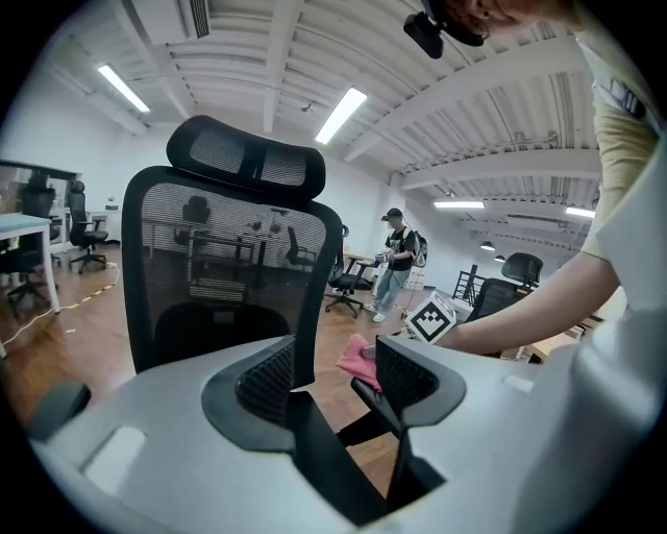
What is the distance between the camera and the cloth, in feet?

1.0 ft

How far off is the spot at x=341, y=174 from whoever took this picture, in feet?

10.4 ft

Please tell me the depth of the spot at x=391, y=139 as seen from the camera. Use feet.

7.7 ft

